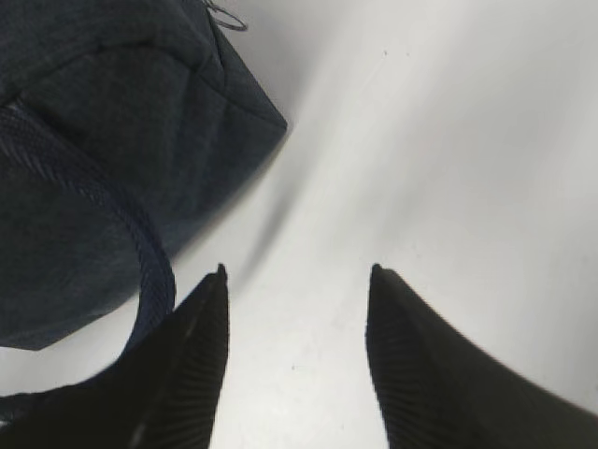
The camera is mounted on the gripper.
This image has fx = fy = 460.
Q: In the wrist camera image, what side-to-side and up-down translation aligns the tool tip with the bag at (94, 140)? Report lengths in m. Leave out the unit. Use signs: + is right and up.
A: -0.066, +0.030
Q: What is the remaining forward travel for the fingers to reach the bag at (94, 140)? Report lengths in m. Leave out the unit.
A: 0.052
